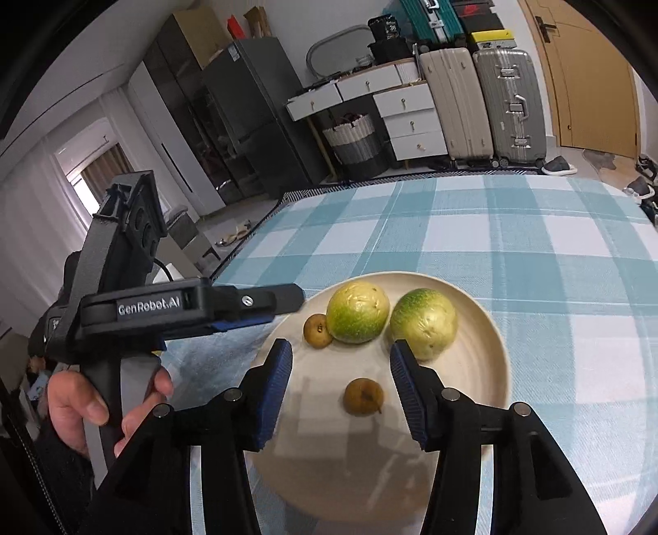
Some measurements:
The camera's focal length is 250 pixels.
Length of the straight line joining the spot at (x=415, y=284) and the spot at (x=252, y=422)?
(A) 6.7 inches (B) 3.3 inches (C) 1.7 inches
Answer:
(A)
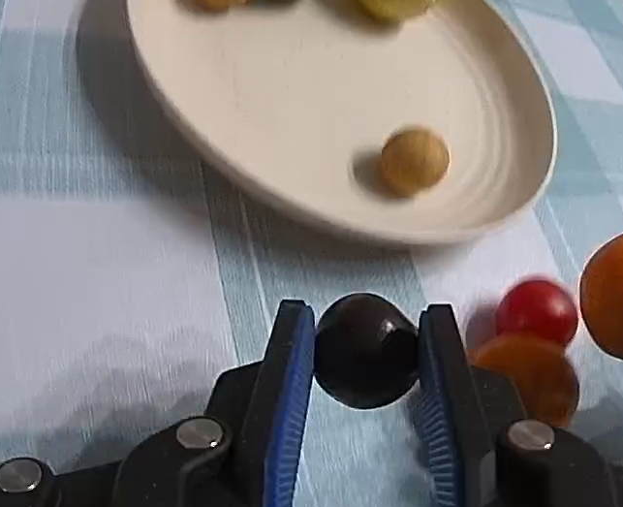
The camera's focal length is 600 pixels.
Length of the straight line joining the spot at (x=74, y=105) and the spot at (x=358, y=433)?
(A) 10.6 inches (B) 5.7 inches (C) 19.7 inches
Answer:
(B)
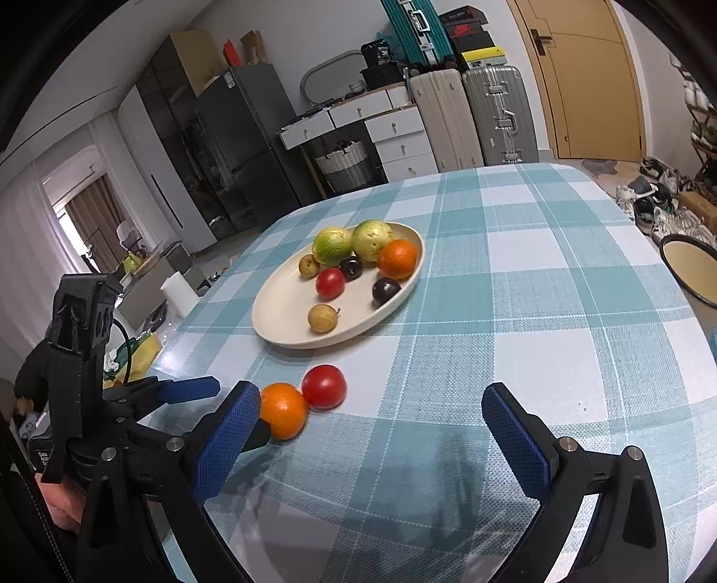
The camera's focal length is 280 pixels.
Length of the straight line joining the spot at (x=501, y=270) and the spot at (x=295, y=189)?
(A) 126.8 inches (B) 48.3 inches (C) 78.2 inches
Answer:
(C)
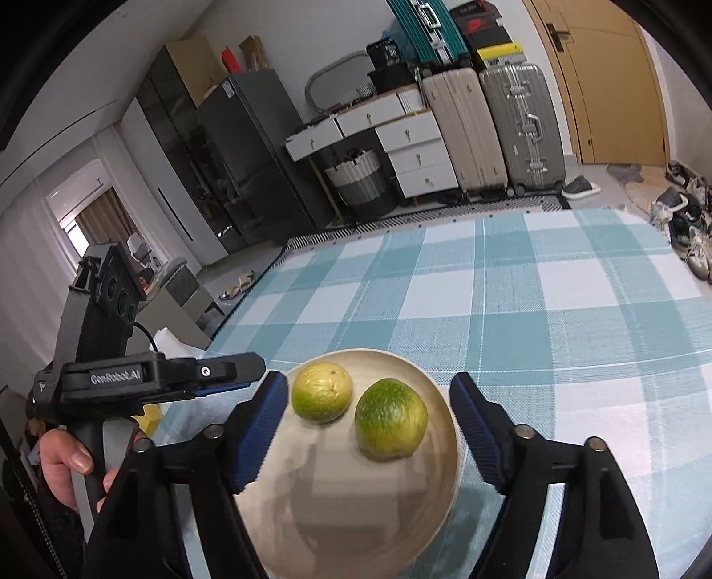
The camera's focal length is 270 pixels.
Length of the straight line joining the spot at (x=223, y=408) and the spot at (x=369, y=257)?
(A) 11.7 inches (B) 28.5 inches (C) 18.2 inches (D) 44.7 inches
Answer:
(A)
